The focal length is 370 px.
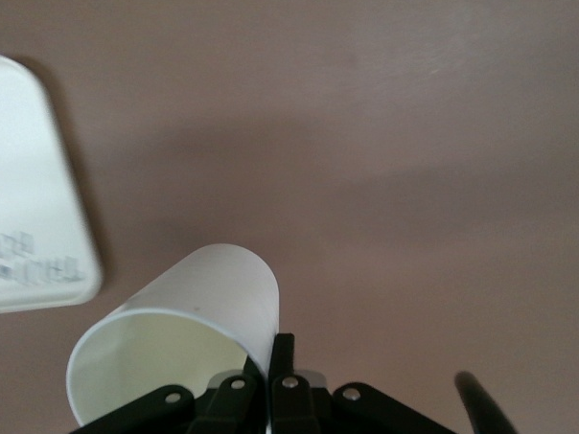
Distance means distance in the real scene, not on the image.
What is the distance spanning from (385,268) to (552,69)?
214 mm

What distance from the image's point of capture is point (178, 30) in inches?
11.46

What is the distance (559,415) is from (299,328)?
0.989ft

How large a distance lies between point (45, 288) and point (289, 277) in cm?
23.2

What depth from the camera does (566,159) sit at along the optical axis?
0.312 meters

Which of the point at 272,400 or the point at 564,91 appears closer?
the point at 272,400

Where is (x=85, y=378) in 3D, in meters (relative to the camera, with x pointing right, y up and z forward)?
(-0.078, -0.062, 0.143)

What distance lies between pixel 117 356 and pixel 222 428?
0.298 ft

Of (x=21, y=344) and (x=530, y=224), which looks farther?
(x=21, y=344)

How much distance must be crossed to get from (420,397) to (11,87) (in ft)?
1.561

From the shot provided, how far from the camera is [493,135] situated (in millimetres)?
308

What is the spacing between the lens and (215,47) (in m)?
0.294

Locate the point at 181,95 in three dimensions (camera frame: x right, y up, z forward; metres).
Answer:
(-0.088, 0.100, 0.306)

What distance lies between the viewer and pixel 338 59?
0.965ft

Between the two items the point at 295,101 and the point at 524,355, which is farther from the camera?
the point at 524,355

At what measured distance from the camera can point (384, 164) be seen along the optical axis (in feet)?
1.042

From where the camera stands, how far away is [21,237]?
340 millimetres

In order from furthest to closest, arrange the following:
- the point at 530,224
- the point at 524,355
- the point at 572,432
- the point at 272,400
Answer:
the point at 572,432 > the point at 524,355 > the point at 530,224 > the point at 272,400

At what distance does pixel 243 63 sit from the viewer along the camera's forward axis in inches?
11.69

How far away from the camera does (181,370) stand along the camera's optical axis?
7.22 inches

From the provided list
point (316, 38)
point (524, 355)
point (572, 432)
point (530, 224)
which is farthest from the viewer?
point (572, 432)

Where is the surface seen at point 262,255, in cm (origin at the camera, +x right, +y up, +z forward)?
(-2.5, -3.6, 34.6)

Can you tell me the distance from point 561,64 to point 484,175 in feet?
0.336
